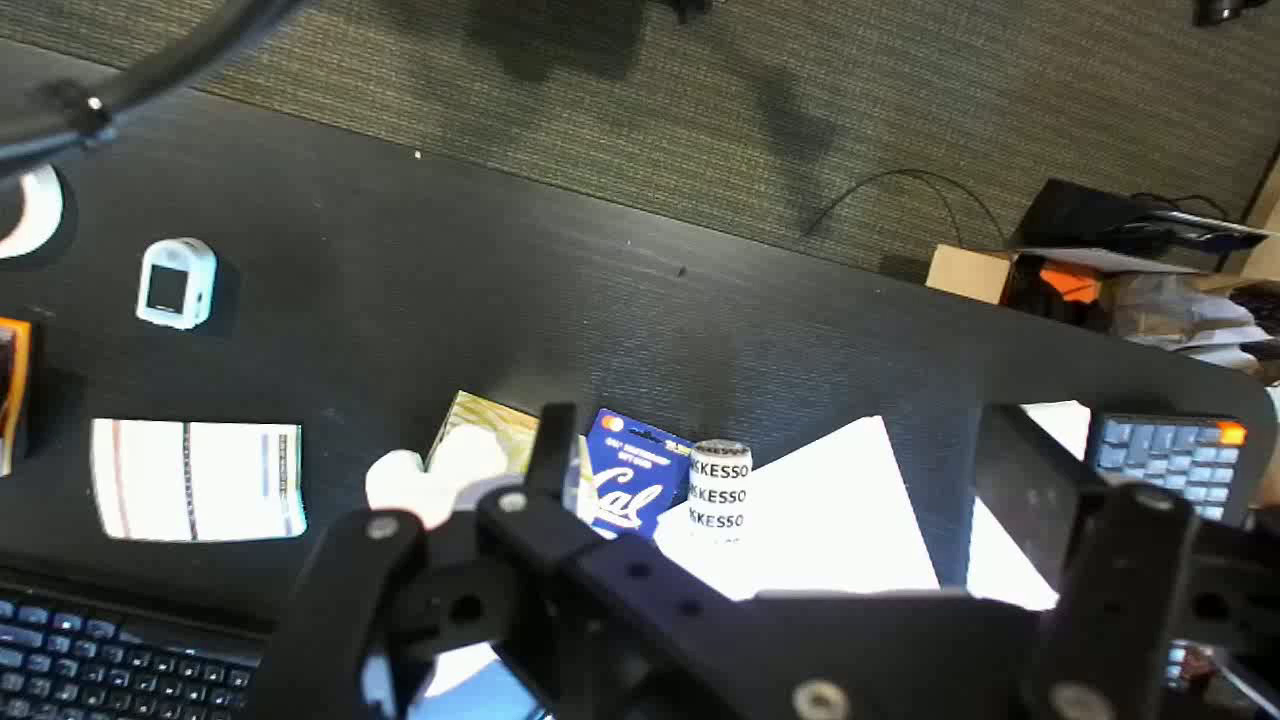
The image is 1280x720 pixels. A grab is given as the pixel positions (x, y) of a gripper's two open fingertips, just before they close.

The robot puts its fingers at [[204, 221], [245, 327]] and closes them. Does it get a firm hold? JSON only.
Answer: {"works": false, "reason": "slips"}

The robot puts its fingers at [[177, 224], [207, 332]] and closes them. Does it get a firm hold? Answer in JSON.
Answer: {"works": true}

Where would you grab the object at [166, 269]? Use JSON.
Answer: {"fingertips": [[132, 269], [242, 304]]}

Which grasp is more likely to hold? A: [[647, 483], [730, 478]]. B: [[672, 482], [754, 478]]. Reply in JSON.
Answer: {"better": "B", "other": "finger_hits_object"}

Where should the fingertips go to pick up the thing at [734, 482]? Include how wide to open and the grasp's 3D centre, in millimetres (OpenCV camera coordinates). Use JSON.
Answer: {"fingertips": [[671, 489], [755, 495]], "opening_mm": 75, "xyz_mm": [61, 112, 632]}

